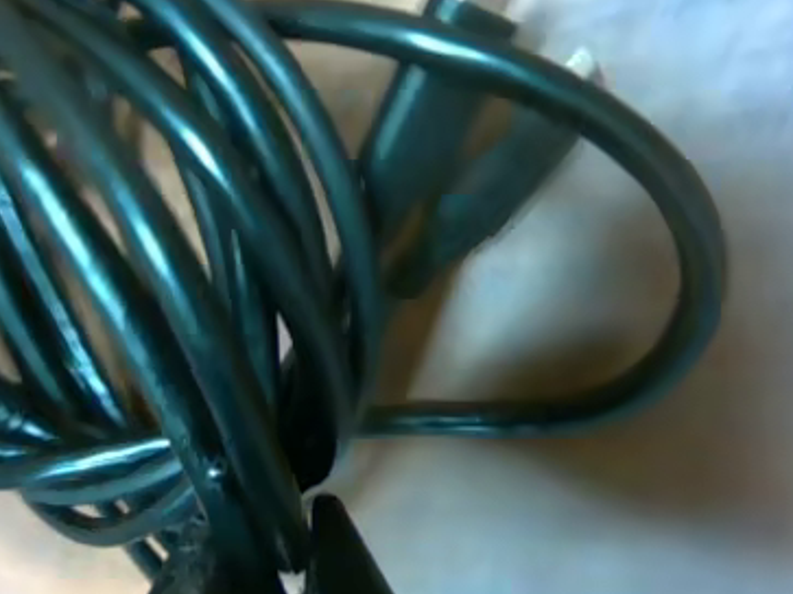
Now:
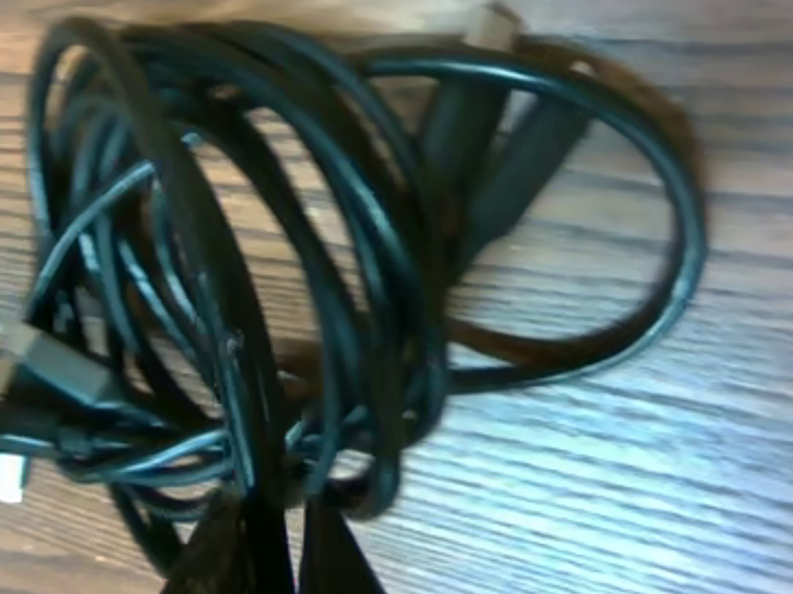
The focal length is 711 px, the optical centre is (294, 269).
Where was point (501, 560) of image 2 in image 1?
out of view
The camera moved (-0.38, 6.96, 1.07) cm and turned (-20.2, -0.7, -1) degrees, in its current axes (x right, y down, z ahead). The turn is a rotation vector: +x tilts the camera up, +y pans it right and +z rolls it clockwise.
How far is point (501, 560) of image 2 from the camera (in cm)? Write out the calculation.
In image 1: out of view, so can't triangulate
Depth ≈ 15.7 cm
